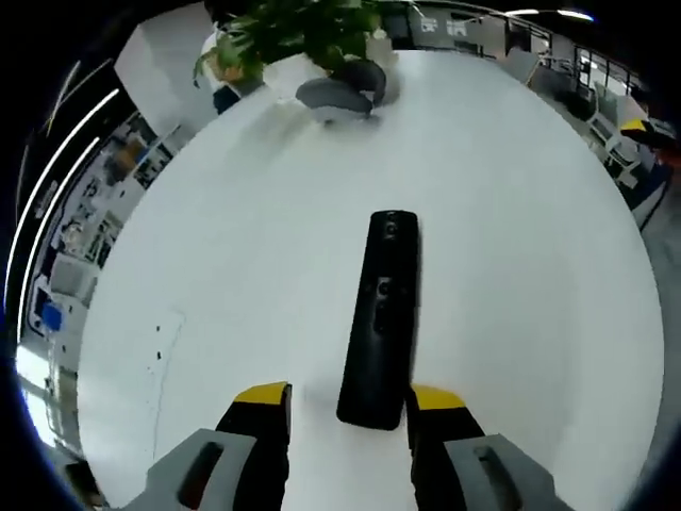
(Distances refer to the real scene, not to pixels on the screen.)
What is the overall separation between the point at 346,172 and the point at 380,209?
6.9 centimetres

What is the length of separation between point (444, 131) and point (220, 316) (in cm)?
34.1

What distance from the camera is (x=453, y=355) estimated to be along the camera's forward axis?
129 millimetres

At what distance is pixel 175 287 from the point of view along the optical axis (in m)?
0.213

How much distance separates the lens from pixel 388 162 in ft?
0.739

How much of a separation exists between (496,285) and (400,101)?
1.152 ft

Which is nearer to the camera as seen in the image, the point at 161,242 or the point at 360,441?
the point at 360,441

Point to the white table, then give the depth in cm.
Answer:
(213, 277), 20.3 cm

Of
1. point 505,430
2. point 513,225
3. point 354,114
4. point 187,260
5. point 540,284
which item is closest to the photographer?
point 505,430

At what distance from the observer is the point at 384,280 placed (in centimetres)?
14.6

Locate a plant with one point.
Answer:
[309,27]

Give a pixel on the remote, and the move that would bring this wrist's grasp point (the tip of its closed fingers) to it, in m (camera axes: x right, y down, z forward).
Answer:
(384, 314), offset (0.023, -0.024, 0.012)

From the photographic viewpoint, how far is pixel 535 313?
124 millimetres

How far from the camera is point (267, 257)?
0.198 m

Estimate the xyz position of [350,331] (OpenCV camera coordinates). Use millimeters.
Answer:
(-1, 41, 152)

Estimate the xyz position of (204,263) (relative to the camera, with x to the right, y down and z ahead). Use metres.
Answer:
(-0.167, -0.010, 0.216)

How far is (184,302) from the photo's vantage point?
19.9cm

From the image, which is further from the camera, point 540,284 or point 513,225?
point 513,225

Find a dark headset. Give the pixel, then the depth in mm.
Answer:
(341,91), 219 mm

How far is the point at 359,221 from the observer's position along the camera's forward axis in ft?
0.634
